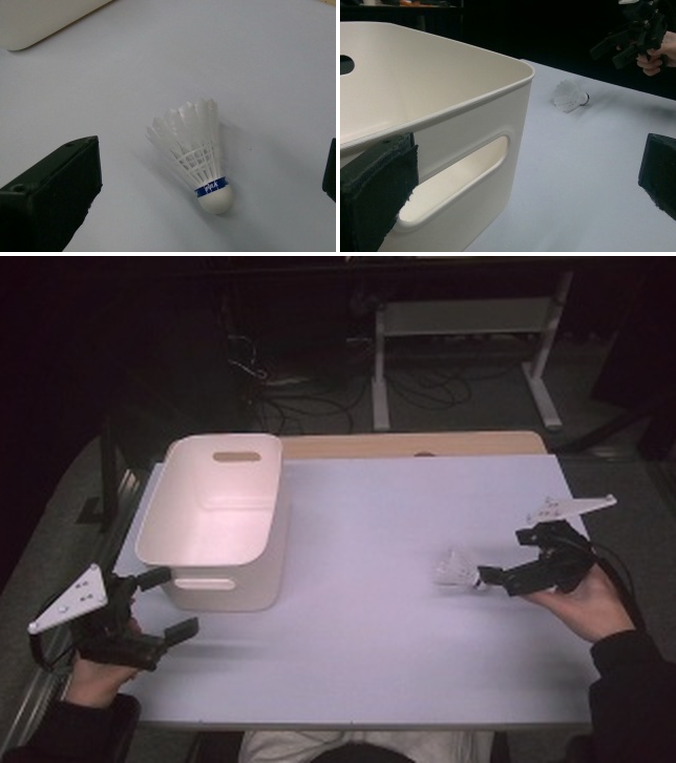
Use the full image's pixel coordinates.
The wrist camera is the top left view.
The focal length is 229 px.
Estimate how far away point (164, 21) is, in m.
0.317
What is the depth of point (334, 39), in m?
0.263
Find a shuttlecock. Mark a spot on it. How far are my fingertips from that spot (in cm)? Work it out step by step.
Where the fingertips would meet: pixel (206, 139), depth: about 11.2 cm
Shuttlecock: pixel (197, 152), depth: about 16.3 cm
Ahead = object depth - fingertip depth = 16.3 - 11.2 = 5.1 cm
Right of the fingertips: about -0.2 cm
Down from the fingertips: about 1.3 cm
Distance = sqrt(ahead^2 + right^2 + down^2) = sqrt(5.1^2 + (-0.2)^2 + 1.3^2) = 5.3 cm
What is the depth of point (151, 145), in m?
0.210
